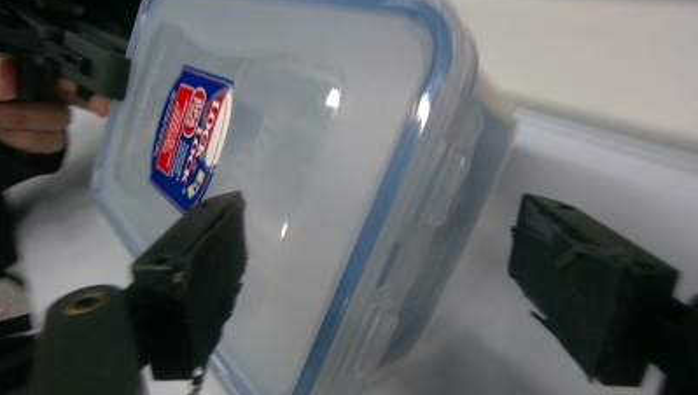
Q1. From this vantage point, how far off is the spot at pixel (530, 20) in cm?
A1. Approximately 21.4 cm

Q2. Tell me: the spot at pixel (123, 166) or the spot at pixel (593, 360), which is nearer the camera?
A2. The spot at pixel (593, 360)

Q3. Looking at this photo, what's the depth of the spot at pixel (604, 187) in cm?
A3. Approximately 15.9 cm

